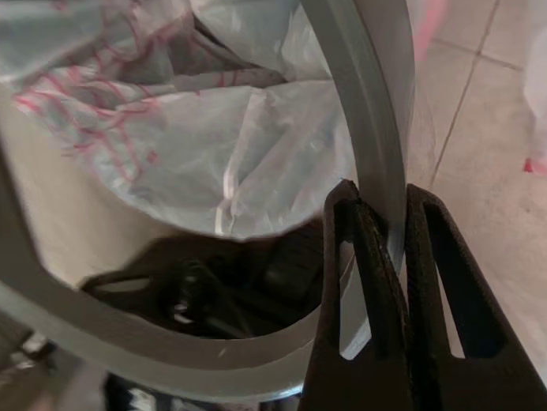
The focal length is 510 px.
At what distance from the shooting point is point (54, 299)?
249 mm

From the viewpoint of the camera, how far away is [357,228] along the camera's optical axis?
0.383 ft

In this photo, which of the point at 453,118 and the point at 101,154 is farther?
the point at 453,118

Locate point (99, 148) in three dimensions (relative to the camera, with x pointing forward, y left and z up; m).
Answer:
(0.360, 0.113, 0.037)

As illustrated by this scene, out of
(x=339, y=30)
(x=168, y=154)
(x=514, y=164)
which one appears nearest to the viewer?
(x=339, y=30)

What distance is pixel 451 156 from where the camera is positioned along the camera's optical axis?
498 millimetres

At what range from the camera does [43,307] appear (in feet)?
0.803

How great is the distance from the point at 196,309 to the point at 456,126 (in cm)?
31.3

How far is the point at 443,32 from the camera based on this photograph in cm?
44.0

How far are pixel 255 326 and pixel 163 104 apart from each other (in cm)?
26.7

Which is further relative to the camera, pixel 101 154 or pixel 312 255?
pixel 312 255

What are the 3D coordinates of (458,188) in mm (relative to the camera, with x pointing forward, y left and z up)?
(515, -195, 18)

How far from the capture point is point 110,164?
36.1 centimetres

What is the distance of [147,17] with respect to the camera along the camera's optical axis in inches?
15.28

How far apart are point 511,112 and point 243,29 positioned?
0.247 m

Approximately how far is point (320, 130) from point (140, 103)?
0.434 feet

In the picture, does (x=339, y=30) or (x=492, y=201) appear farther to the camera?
(x=492, y=201)

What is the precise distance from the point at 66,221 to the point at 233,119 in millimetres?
707

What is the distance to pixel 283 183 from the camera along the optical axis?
0.311 metres

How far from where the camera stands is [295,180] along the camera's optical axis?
306 mm

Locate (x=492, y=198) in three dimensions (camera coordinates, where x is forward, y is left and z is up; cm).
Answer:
(50.2, -22.6, 0.7)

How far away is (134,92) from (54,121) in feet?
0.174

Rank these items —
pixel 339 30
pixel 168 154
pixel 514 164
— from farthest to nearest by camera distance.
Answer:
pixel 514 164
pixel 168 154
pixel 339 30
